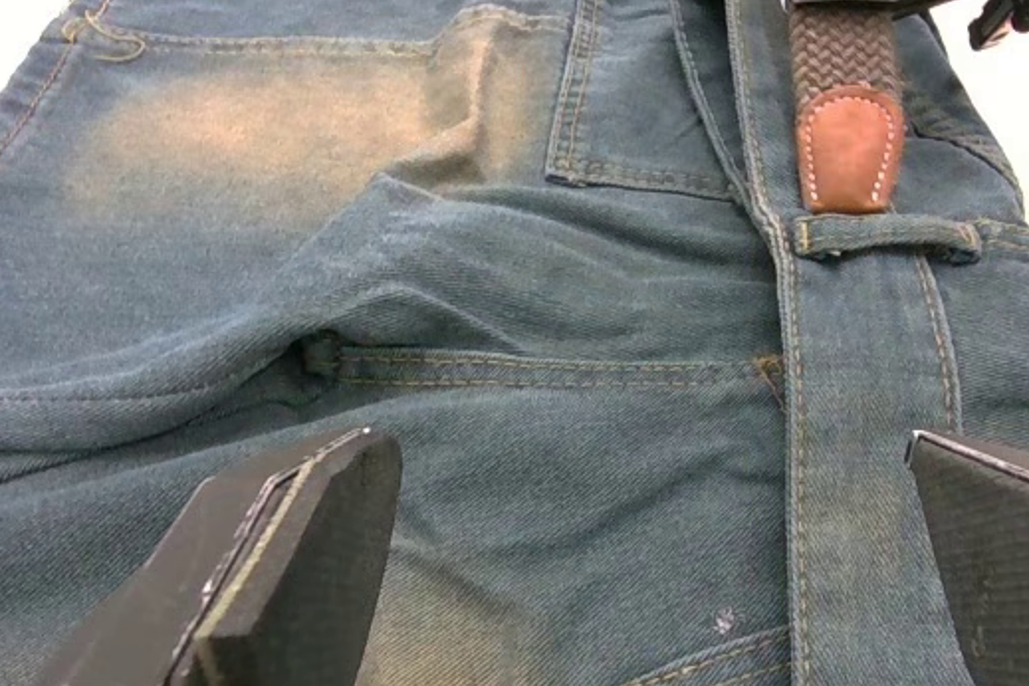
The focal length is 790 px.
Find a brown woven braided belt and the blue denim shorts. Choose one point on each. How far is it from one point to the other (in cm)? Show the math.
Brown woven braided belt: pixel (847, 86), depth ≈ 22.6 cm
Blue denim shorts: pixel (455, 199), depth ≈ 25.2 cm
Offset in the image plane ≈ 12.2 cm
Depth offset = 25.2 - 22.6 = 2.6 cm
Straight-line distance = sqrt(offset in the image plane^2 + depth offset^2) = sqrt(12.2^2 + 2.6^2) = 12.5 cm
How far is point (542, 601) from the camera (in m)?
0.201
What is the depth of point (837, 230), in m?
0.226
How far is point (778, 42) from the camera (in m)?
0.259
